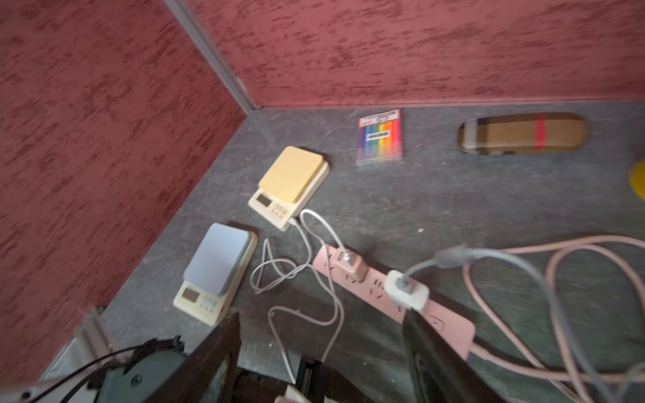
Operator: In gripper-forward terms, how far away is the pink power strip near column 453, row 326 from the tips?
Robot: 0.117 meters
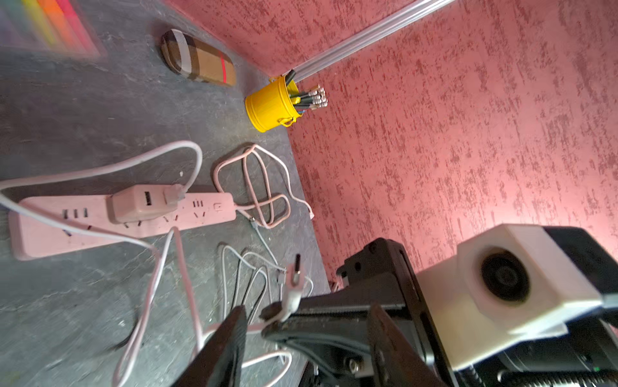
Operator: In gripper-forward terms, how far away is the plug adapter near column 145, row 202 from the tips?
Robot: 0.110 meters
